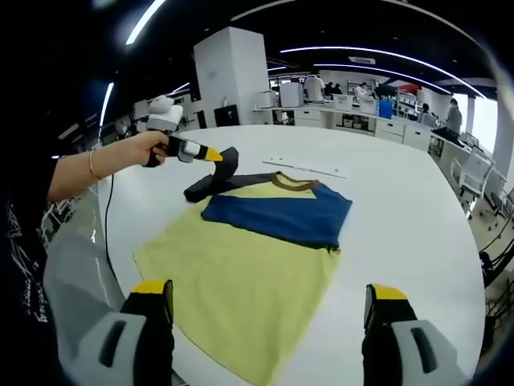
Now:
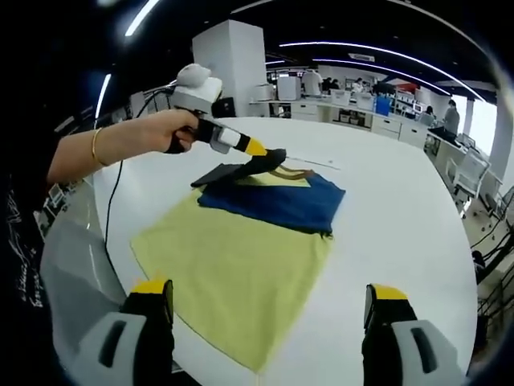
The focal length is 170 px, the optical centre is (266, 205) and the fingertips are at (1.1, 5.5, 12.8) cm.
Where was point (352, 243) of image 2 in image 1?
[359, 256]
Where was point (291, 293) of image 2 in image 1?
[297, 308]
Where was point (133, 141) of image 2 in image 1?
[122, 158]
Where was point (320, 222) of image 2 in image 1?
[326, 236]
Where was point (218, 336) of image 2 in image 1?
[221, 352]
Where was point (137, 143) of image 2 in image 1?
[125, 159]
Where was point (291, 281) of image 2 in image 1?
[297, 296]
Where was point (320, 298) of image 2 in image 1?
[327, 314]
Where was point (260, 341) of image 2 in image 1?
[265, 357]
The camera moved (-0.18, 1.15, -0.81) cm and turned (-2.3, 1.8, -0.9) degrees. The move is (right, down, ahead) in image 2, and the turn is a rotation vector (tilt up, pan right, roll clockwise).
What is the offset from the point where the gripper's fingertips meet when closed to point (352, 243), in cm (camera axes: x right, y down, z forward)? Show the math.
Match in image 1: (359, 256)
Lens distortion: too large to triangulate
Depth by eye ≈ 25.9 cm
Right of the camera ≈ 14.7 cm
Down from the camera ≈ 6.4 cm
Offset = (right, down, depth) − fingertips = (14.7, 6.4, 25.9) − (1.1, 5.5, 12.8) = (13.6, 0.9, 13.1) cm
Would the fingertips close on that exact spot? no
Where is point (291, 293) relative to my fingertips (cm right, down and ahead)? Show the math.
Match in image 1: (297, 308)
Lens distortion: too large to triangulate
Depth by eye ≈ 20.6 cm
Right of the camera ≈ 3.3 cm
Down from the camera ≈ 11.7 cm
Offset = (right, down, depth) − fingertips = (3.3, 11.7, 20.6) − (1.1, 5.5, 12.8) = (2.2, 6.2, 7.8) cm
Would the fingertips close on that exact spot? no
